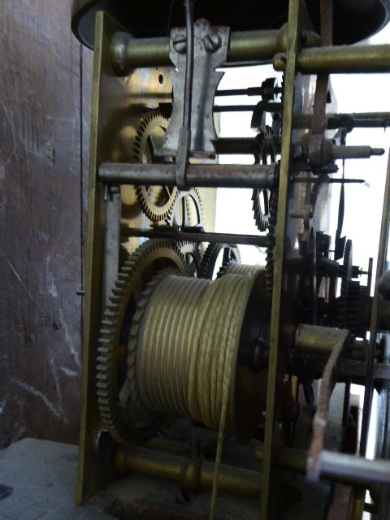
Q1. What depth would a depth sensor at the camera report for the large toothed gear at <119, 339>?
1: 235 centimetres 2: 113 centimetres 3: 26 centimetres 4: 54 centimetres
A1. 3

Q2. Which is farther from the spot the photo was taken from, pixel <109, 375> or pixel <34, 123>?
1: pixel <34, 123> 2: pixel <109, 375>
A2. 1

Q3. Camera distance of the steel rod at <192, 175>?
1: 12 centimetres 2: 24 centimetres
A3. 2

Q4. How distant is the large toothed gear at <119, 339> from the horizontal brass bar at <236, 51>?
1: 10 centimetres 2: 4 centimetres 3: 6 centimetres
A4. 1

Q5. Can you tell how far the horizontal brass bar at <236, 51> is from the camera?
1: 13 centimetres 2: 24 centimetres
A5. 2

